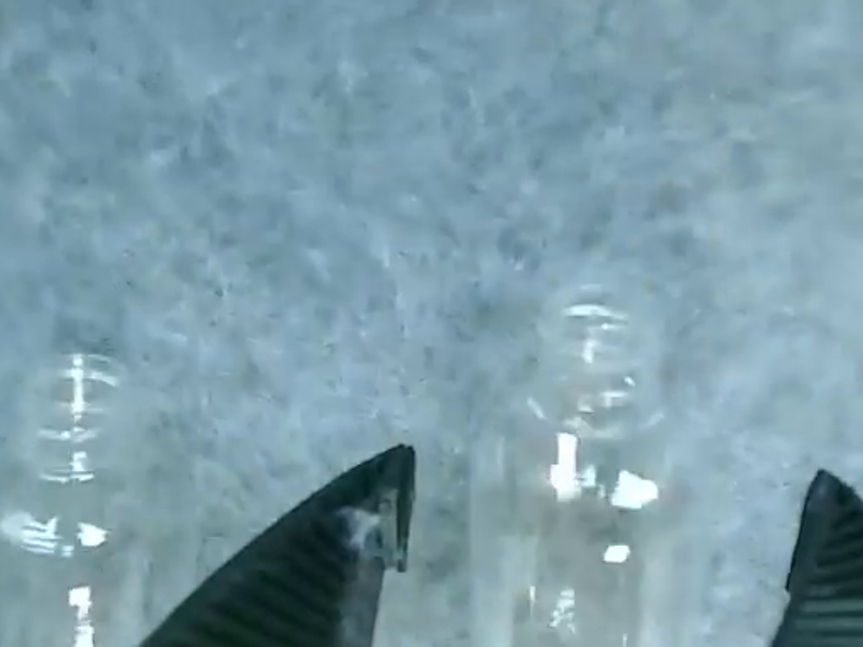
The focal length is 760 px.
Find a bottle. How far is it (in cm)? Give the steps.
Pixel: (585, 570)
Opposite edges: (472, 510), (686, 510)
Size in pixels = 686 - 472 = 214 px
Real size: about 4.4 cm
Depth = focal length * real size / size in pixels = 760 * 4.4 / 214 = 15.6 cm
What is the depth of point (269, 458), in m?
0.156
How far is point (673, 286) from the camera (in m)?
0.137
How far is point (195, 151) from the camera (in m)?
0.131
